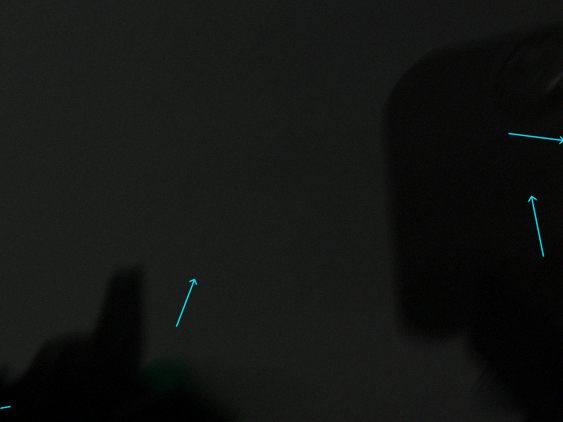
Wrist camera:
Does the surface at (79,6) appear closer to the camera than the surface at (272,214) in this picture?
yes
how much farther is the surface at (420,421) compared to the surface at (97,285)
13.0 cm behind.
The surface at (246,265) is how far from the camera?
I'd say 50.4 cm.
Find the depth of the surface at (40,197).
Approximately 44.7 cm.
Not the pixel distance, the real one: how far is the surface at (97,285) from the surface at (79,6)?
My estimate is 22.3 cm.
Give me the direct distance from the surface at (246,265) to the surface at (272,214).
approx 5.1 cm
